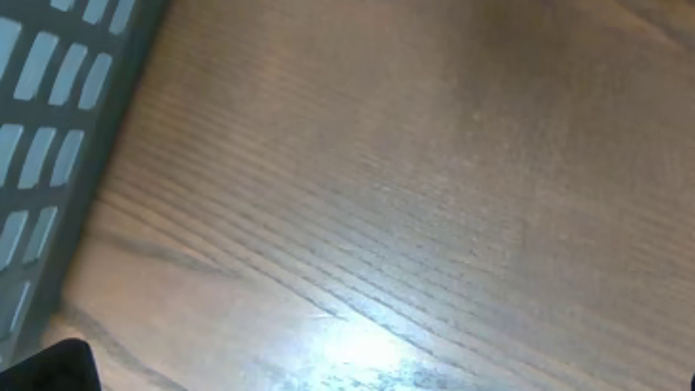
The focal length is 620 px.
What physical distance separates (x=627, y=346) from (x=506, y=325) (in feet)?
0.183

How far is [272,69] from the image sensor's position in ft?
1.036

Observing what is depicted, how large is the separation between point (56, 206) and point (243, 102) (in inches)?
3.89

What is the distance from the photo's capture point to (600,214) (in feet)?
0.936

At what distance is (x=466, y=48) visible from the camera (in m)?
0.297

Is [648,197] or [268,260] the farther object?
[268,260]

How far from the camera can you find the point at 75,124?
0.275 meters

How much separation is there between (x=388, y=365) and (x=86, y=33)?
7.91 inches

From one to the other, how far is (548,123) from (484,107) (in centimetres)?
3.2

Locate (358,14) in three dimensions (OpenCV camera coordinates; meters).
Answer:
(0.006, -0.091, 0.307)

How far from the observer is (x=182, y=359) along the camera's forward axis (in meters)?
0.326

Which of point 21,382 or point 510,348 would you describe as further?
point 510,348

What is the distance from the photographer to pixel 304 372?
1.030 feet

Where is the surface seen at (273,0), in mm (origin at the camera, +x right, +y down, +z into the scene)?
(-37, -100, 315)

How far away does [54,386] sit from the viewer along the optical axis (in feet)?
0.288

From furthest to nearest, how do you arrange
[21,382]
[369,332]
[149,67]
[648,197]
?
[149,67]
[369,332]
[648,197]
[21,382]

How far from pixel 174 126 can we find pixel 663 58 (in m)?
0.244

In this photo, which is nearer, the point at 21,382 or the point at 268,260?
the point at 21,382

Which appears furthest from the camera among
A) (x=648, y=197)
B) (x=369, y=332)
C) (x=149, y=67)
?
(x=149, y=67)

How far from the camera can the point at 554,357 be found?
0.290 m

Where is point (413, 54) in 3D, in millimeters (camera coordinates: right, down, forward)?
(33, -70, 302)

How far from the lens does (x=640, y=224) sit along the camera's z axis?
28.2 cm

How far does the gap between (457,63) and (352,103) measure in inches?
2.18
